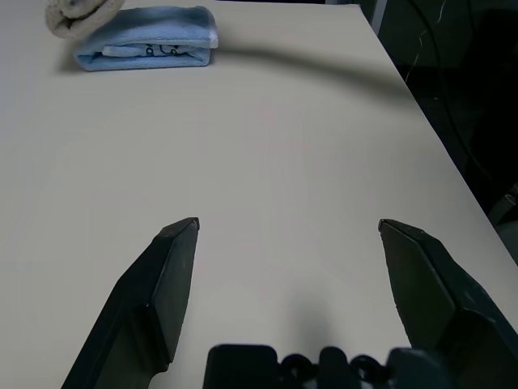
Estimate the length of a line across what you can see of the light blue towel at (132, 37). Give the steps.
Actual span: about 16.8 cm
Edges: (84, 40), (216, 34)
Span in the image = sqrt((216 - 84)^2 + (40 - 34)^2) = 132 px
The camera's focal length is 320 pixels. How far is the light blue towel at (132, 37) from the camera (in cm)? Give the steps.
Depth = focal length * actual span / span in the image = 320 * 16.8 / 132 = 40.7 cm
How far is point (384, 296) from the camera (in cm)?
18.9
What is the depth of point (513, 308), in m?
0.184
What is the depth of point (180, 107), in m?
0.346
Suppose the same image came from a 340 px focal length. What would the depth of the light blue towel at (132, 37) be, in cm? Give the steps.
Depth = focal length * actual span / span in the image = 340 * 16.8 / 132 = 43.3 cm
